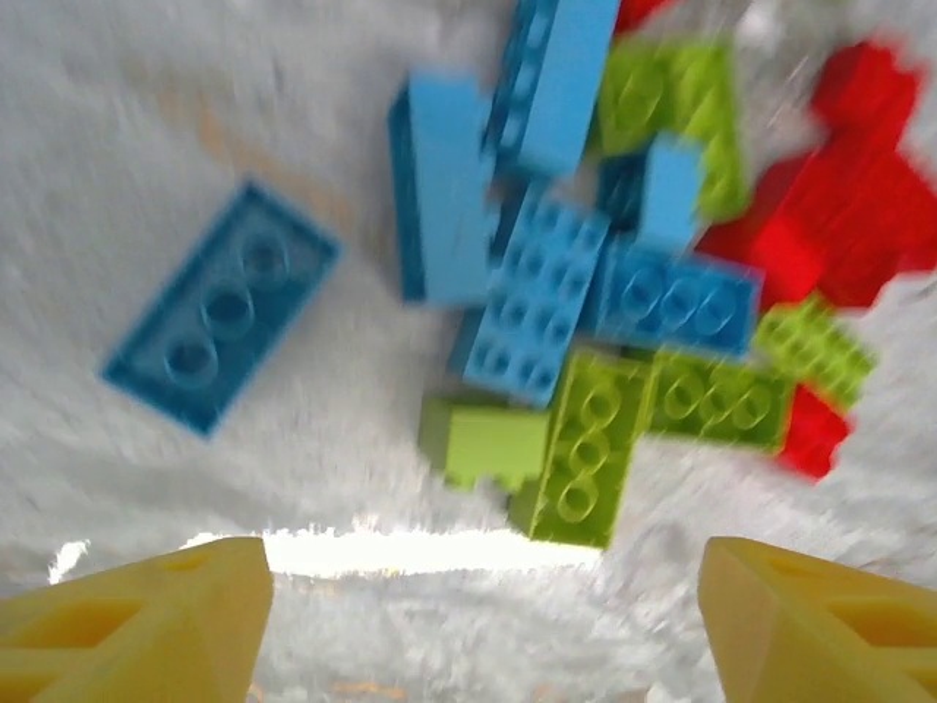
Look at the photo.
To close the gap between the light blue brick at pixel column 652, row 299 and the light blue lego at pixel column 447, row 223 by moving only the light blue brick at pixel column 652, row 299, which way should the arm slide it in the image, right or left?
=> Left.
For a person standing opposite the camera and facing it, which side of the light blue brick at pixel column 652, row 299 is the light blue lego at pixel column 447, row 223 on from their point of view, right or left?
=> Right.
